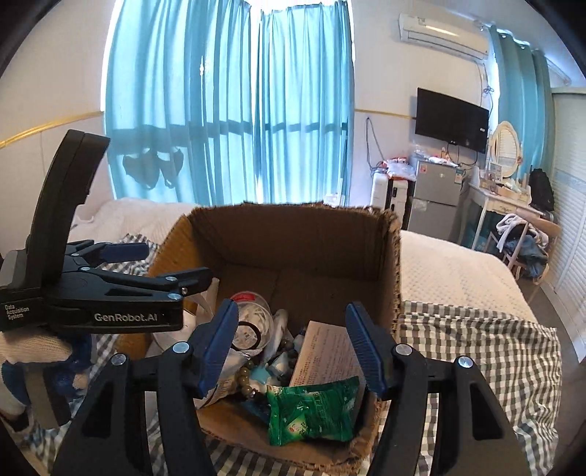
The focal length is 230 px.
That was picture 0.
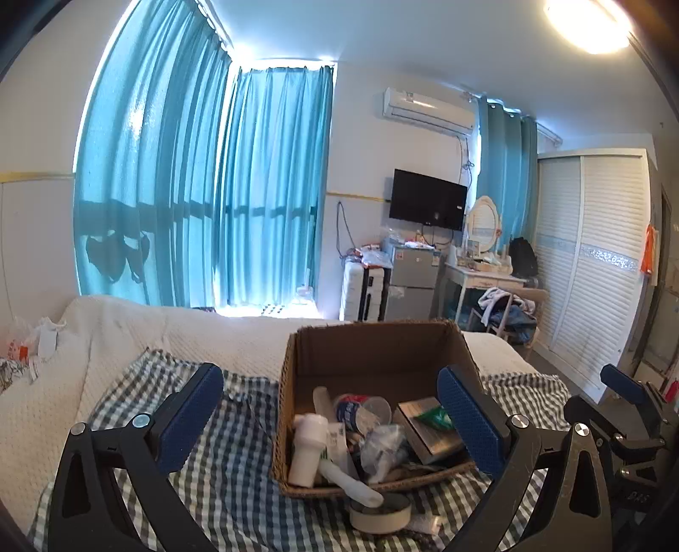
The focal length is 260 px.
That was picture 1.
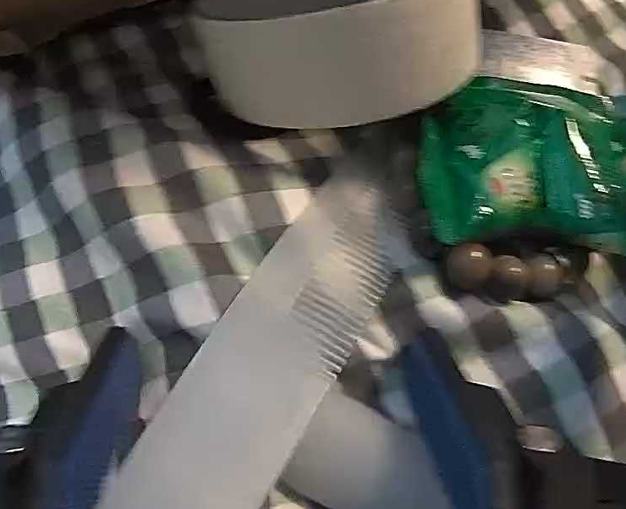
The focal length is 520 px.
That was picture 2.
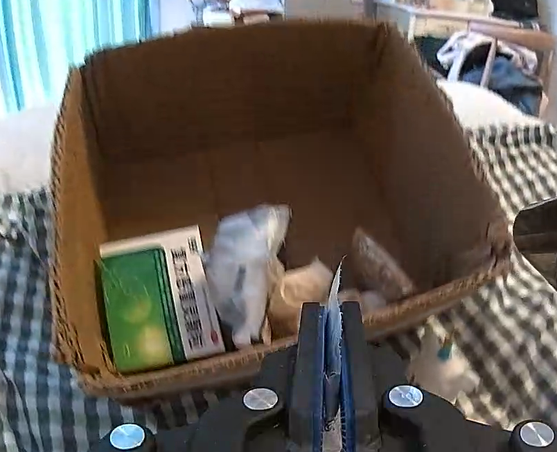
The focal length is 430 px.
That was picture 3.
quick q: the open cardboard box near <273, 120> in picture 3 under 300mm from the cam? Nope.
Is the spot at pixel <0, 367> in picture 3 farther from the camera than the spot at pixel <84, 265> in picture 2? Yep.
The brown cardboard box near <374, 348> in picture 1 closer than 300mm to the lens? Nope.
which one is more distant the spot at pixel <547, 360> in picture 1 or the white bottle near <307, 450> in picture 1 The spot at pixel <547, 360> in picture 1.
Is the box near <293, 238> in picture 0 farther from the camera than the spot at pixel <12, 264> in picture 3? Nope.
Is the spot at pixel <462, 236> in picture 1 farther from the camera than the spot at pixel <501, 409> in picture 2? Yep.
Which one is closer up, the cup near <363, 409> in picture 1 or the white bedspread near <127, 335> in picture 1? The cup.
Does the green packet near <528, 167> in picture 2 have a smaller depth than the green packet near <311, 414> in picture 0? Yep.
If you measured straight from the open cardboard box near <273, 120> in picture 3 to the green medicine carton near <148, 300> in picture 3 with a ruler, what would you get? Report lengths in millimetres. 206mm.
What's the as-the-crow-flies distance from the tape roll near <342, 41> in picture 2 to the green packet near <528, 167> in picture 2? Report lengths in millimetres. 52mm.
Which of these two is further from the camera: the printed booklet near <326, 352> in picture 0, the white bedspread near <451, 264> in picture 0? The white bedspread.
